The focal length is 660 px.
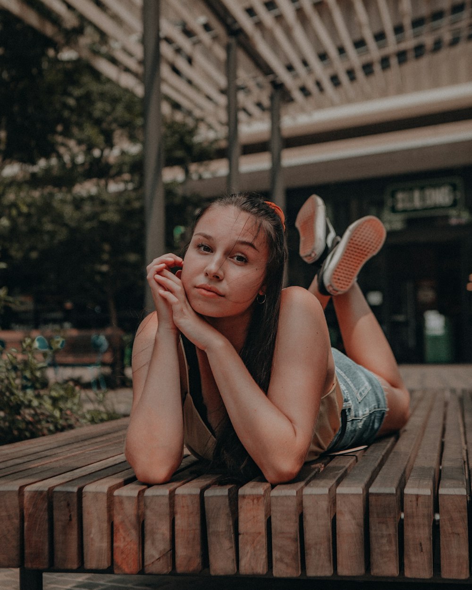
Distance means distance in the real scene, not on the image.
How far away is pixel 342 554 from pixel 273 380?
52 cm

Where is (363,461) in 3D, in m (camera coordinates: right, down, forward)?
(0.42, 0.55, 2.20)

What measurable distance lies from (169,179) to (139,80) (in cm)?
251

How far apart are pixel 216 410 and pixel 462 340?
11.4m

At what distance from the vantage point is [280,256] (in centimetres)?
209

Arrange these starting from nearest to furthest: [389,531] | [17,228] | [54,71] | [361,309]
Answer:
[389,531] → [361,309] → [54,71] → [17,228]

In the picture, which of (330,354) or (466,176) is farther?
(466,176)

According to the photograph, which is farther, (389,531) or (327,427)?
(327,427)

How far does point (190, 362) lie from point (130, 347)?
18.2 ft

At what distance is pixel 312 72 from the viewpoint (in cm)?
910

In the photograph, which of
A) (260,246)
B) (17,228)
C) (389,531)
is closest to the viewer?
(389,531)

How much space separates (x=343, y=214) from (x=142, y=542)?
12.3 meters

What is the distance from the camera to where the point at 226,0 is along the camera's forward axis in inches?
264

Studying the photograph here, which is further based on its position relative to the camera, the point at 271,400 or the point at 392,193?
the point at 392,193

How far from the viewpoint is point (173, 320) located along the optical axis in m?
2.00

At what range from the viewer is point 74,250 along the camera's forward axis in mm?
9578

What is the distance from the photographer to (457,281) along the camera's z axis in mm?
12664

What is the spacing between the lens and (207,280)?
192 cm

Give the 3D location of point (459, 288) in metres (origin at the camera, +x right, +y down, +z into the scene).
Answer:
(4.28, -0.13, 12.61)

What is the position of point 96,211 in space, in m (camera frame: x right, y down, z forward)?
(-1.98, -1.18, 9.38)

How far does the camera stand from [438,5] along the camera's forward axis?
8148 mm

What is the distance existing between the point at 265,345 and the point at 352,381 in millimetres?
903

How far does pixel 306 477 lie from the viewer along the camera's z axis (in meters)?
1.92
